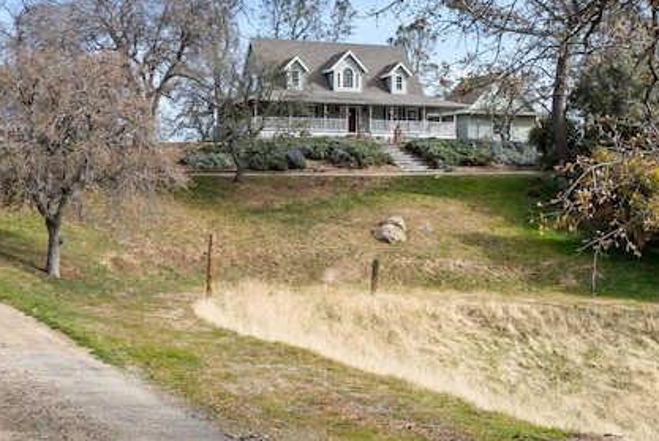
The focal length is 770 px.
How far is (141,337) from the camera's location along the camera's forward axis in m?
12.7

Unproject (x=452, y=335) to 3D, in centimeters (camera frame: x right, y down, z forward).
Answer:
(299, 278, 1877)

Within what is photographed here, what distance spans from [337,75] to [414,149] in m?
8.37

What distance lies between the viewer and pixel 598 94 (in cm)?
2239

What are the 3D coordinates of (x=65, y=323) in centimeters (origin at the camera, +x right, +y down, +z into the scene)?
(-418, 162, 1260)

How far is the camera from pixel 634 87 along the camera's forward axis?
36.5 feet

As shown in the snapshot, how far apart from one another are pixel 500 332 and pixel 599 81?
22.9ft

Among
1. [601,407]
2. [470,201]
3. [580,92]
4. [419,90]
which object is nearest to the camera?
[601,407]

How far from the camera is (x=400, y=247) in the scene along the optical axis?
28.7 meters

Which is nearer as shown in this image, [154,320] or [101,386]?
[101,386]

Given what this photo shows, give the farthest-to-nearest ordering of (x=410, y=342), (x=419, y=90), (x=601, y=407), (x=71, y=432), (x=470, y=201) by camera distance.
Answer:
1. (x=419, y=90)
2. (x=470, y=201)
3. (x=410, y=342)
4. (x=601, y=407)
5. (x=71, y=432)

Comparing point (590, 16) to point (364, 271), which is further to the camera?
point (364, 271)

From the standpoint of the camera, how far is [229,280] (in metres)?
25.0

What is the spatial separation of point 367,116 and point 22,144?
33265mm

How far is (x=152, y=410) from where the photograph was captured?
25.1 ft

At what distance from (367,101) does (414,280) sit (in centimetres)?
2382

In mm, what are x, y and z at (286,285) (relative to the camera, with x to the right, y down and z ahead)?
(-1335, 2032, 24654)

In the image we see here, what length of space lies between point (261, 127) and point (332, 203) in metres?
5.34

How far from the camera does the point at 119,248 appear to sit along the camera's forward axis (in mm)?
25948

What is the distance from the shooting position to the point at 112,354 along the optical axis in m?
10.3

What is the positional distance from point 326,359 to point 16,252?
47.9 ft

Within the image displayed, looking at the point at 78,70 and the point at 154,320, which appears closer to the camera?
the point at 154,320

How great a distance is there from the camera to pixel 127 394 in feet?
27.1
